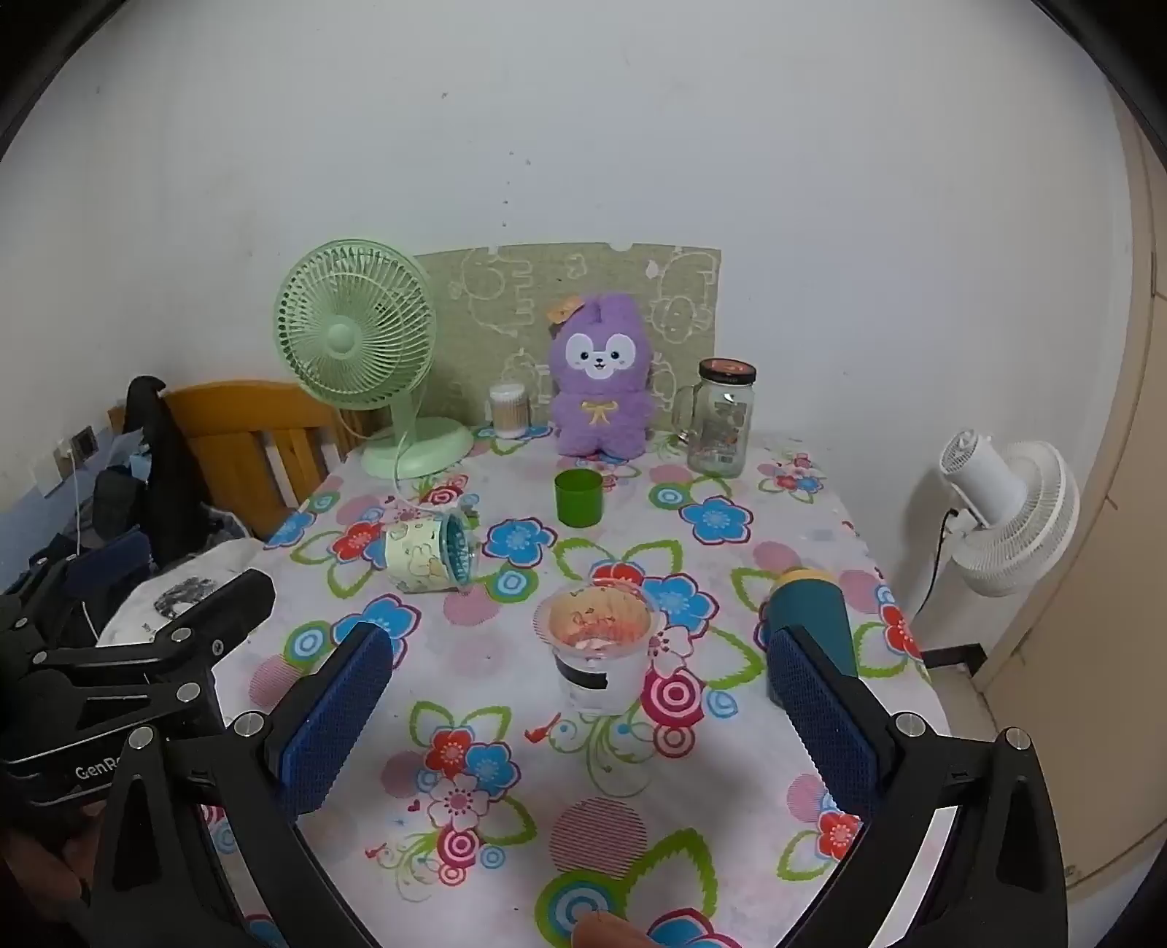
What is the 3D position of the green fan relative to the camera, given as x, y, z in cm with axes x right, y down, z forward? -24.8, -20.8, 41.9
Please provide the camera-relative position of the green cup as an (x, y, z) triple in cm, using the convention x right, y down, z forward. 0.2, -1.6, 49.4
